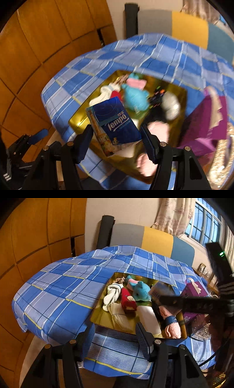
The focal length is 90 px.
Along the camera's viewing axis, the spot at (x=93, y=115) is 11.6 centimeters out.
From the lens, the blue Tempo tissue pack located at (x=115, y=124) is about 11.1 centimeters away.
Along the camera's viewing axis, the dolphin located at (x=134, y=99) is 22.1 centimeters out.
From the lens, the spot at (x=127, y=53) is about 52.0 centimeters away.
The Euclidean distance from the spot at (x=112, y=35) to the tray located at (x=77, y=121) measures 136.4 centimeters.
